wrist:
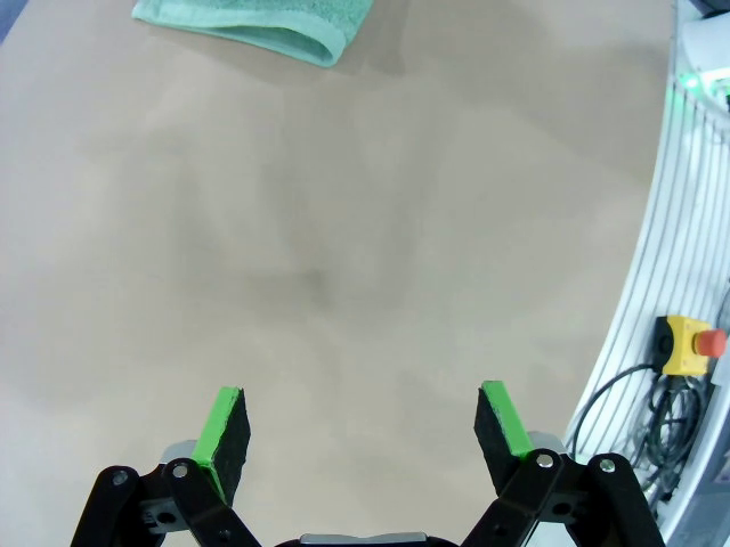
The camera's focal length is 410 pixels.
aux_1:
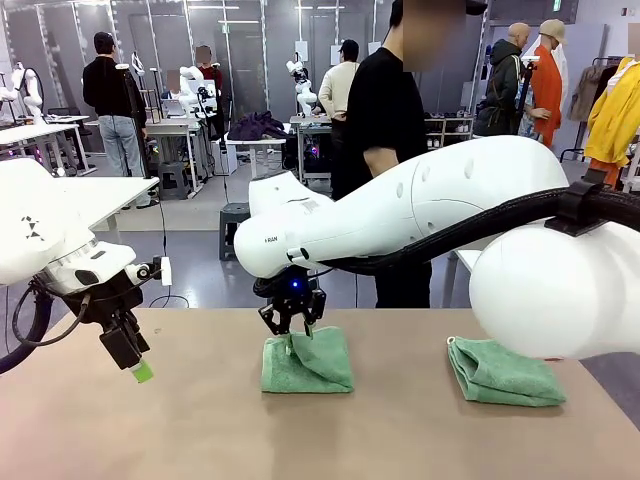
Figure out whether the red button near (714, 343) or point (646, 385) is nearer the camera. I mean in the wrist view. the red button near (714, 343)
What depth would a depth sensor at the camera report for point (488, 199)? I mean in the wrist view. 28.8 centimetres
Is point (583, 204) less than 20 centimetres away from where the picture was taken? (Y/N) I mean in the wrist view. N
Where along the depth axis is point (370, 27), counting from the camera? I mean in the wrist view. 26.7 centimetres
